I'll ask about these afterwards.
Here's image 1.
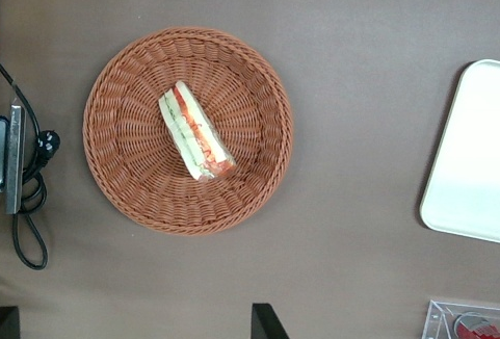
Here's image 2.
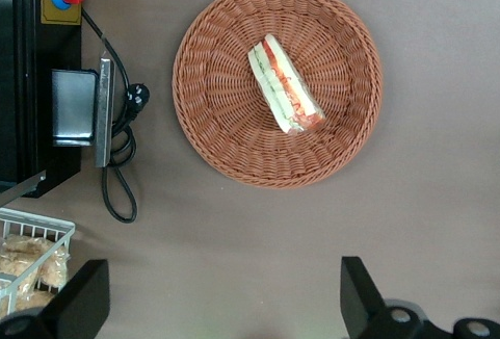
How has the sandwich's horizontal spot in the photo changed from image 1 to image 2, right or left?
Right.

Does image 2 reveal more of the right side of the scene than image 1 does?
No.

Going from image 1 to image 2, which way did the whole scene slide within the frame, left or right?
Right.

